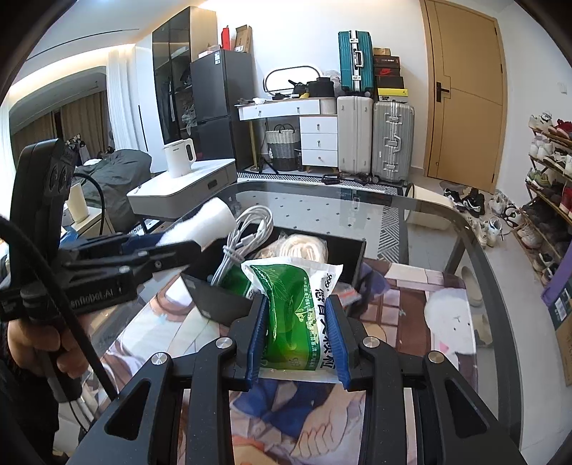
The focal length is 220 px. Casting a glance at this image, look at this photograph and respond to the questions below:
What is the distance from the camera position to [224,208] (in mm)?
175

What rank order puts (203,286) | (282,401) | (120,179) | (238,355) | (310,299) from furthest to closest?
(120,179) → (203,286) → (282,401) → (310,299) → (238,355)

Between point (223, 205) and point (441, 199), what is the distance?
1.255 metres

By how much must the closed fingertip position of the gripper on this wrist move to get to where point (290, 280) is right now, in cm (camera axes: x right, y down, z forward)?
(-0.5, -1.7, 0.1)

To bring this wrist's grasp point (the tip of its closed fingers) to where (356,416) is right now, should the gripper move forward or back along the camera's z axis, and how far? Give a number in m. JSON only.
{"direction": "forward", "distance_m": 0.022}

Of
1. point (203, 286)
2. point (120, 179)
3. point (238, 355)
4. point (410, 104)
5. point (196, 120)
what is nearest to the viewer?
point (238, 355)

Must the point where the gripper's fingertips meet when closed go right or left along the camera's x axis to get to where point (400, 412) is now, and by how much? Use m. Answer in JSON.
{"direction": "right", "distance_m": 0.029}

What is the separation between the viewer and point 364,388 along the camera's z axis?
66mm

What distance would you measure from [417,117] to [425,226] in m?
2.008

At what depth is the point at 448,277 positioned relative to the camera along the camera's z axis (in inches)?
10.96

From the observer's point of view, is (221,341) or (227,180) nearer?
(221,341)

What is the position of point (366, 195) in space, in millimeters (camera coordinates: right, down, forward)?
(185, -137, 550)

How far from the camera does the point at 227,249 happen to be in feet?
0.753

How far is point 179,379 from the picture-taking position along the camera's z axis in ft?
0.206

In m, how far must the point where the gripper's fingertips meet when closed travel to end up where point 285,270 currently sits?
0.025

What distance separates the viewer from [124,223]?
1.354 m

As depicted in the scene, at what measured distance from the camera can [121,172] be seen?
4.252 feet

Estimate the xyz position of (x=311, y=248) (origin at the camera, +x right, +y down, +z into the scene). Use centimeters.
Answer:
(1.4, 0.0, 21.7)

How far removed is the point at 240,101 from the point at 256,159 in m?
0.702

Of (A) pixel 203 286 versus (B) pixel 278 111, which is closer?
(A) pixel 203 286

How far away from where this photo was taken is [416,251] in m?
0.350

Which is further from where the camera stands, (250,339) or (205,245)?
(205,245)

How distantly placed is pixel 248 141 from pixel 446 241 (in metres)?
2.315

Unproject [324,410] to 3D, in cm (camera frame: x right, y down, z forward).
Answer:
(2.6, 14.9, 15.9)

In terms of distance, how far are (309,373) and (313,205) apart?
497 millimetres

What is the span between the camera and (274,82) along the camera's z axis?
186.0 cm

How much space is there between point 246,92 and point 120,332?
251.0 centimetres
